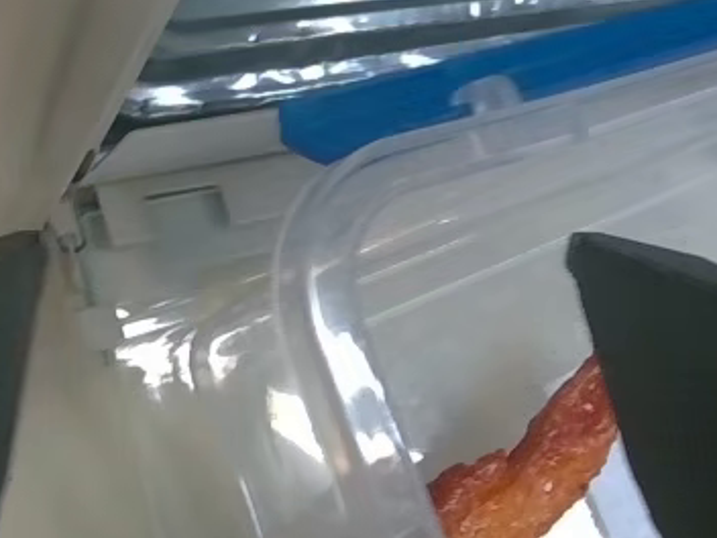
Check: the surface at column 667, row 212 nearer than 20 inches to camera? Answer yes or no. yes
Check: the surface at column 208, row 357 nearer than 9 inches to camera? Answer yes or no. yes
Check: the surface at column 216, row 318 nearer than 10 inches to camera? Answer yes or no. yes
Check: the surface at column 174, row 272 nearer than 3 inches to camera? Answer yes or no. no
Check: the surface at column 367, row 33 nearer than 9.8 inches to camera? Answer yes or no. yes
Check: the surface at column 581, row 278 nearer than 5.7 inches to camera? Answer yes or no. yes
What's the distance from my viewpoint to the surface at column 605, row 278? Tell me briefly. Around 3.9 inches.
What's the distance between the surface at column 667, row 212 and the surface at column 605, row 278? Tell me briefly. About 5.3 inches, straight-line.
